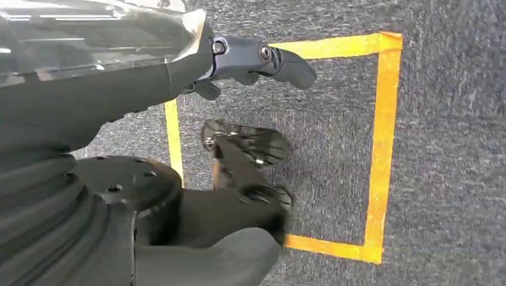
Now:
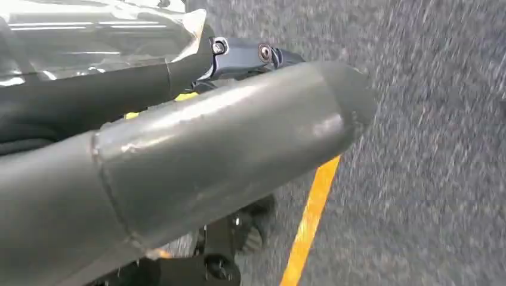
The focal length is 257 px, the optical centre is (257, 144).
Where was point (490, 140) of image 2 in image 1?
out of view
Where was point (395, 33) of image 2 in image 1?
out of view
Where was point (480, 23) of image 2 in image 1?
out of view
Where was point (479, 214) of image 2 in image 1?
out of view
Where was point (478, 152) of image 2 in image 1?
out of view
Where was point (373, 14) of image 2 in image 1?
out of view
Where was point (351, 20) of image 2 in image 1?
out of view
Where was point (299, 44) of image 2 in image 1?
out of view
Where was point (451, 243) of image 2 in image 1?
out of view
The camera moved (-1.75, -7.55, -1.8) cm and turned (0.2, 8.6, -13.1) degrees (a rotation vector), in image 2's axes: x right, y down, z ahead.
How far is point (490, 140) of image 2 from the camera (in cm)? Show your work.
In image 1: out of view, so can't triangulate
Depth ≈ 43.0 cm
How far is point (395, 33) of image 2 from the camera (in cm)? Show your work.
In image 1: out of view, so can't triangulate
Depth ≈ 42.2 cm
